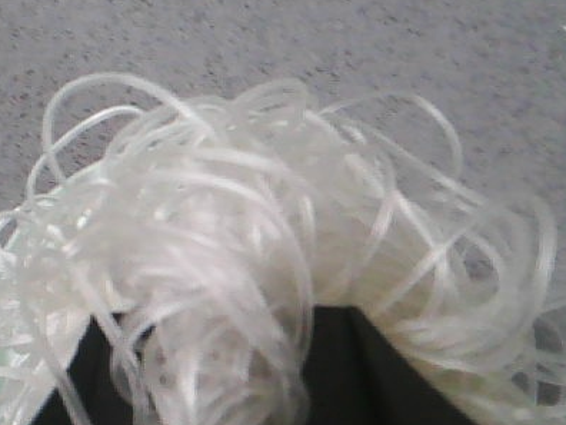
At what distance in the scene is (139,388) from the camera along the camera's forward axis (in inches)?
3.67

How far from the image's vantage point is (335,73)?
0.419 metres

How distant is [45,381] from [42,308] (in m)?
0.026

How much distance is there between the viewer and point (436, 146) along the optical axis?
39.5cm

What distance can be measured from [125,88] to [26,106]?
0.064 meters

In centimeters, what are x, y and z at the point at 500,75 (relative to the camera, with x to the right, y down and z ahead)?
(12.2, -7.8, 41.0)

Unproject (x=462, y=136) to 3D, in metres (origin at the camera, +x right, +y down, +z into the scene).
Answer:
(0.097, -0.042, 0.396)

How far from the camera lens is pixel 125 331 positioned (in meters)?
0.102

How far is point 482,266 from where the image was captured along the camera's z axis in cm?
36.1

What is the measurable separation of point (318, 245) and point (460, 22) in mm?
330

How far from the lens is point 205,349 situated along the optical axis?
10.0 cm

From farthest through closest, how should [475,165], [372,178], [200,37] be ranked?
[200,37] → [475,165] → [372,178]

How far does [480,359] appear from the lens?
0.151m

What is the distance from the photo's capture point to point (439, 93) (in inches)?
16.06

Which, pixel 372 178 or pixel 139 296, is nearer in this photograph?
pixel 139 296

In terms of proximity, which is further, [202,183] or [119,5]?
[119,5]

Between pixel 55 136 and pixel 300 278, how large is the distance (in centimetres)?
33.7

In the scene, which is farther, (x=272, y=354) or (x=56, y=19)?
(x=56, y=19)

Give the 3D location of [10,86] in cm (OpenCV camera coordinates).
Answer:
(-17.4, -8.0, 43.4)

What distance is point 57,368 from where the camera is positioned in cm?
10.5

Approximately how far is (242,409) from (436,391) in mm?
25

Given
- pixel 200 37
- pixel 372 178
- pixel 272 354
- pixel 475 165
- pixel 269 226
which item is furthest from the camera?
pixel 200 37

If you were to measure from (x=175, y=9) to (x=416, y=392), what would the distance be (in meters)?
0.400
